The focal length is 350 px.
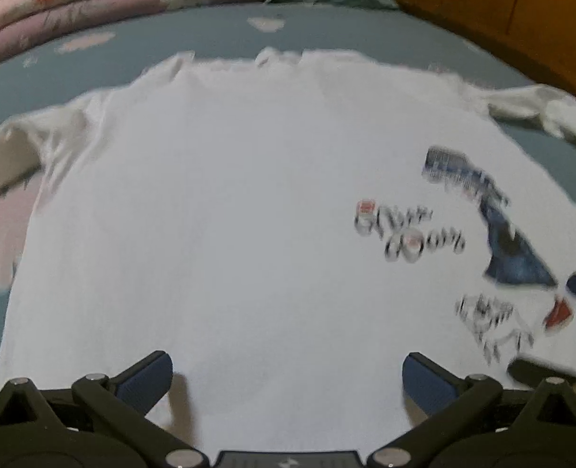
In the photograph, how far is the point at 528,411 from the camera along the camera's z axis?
0.206 feet

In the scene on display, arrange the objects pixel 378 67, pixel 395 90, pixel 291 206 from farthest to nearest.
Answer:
pixel 378 67
pixel 395 90
pixel 291 206

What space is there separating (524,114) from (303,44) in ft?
1.125

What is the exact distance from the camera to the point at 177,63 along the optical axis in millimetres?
392

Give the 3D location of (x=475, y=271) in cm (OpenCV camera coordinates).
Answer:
(12.1, 2.2, 20.4)

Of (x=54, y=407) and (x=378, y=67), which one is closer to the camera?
(x=54, y=407)

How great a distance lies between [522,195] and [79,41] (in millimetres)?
852

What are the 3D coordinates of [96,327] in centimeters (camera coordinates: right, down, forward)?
(-10.0, 4.7, 16.0)

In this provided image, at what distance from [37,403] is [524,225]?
1.023 feet

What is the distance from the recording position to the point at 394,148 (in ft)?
0.955

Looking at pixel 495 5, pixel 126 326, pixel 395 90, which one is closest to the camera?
pixel 126 326

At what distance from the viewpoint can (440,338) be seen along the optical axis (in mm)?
169

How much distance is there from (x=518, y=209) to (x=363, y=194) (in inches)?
5.53

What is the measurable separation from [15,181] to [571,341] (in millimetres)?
456

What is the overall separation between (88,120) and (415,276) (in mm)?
323

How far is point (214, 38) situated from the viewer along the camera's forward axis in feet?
1.727

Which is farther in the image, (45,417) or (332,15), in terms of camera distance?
(332,15)

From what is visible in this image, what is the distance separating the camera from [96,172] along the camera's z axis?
0.250m

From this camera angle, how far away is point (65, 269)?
18.4 centimetres

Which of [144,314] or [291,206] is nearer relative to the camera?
[144,314]

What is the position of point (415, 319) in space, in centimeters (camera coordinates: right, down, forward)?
(6.9, 4.5, 17.7)

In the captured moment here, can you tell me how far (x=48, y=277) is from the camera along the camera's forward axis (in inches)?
7.02

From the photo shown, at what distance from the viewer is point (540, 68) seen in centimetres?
55.3
